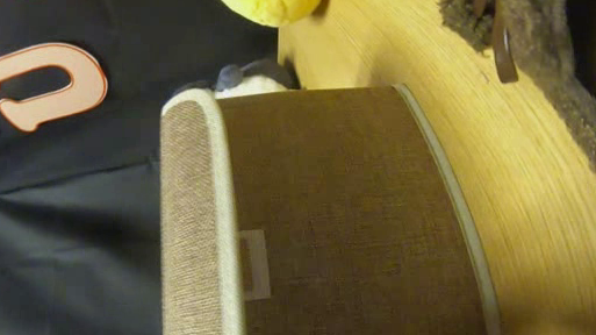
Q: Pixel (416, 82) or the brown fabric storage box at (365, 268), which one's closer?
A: the brown fabric storage box at (365, 268)
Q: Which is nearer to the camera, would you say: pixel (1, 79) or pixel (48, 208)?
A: Pixel (1, 79), I think.
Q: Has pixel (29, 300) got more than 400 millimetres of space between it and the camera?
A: yes
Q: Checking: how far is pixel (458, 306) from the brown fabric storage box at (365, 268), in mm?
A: It's about 59 millimetres.
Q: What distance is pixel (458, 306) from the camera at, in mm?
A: 181 millimetres, roughly.
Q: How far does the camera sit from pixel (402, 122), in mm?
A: Roughly 254 millimetres from the viewpoint.
